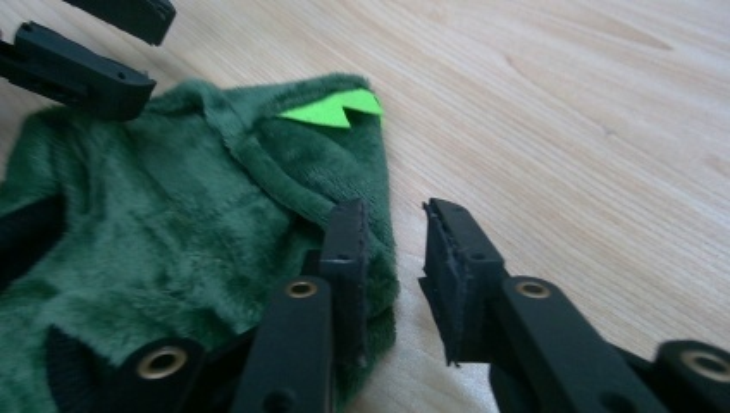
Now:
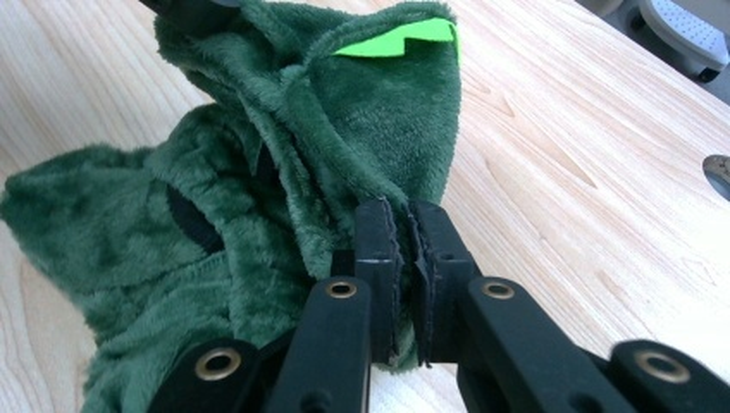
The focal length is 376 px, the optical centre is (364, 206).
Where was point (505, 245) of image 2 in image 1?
[558, 155]
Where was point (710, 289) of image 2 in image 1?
out of view
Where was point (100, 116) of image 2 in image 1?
hidden
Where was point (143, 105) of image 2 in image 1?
hidden
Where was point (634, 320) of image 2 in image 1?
out of view
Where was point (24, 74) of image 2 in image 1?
out of view
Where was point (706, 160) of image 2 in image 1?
out of view
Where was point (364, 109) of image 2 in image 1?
moved
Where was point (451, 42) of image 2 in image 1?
moved
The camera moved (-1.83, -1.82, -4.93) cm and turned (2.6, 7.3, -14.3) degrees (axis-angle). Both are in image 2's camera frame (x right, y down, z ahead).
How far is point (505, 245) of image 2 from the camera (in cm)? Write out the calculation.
Same point in image 1: (558, 155)
Lens distortion: small
Without the rotation = (558, 155) rotated by (-2.6, -7.3, 14.3) degrees = (505, 215)
Disparity in y = 215 − 245 = -30 px
Pixels from centre = 215 − 206 = 9 px
Depth = (focal length × move down − pixels from centre × move ahead) / disparity = (376 × (-1.82) − 9 × (-4.93)) / (-30) = (-684.32 − (-44.37)) / (-30) = -639.95 / (-30) = 21.3 cm
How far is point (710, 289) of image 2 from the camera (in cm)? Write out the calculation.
Same point in image 1: out of view, so can't triangulate
Depth by eye ≈ 21.6 cm
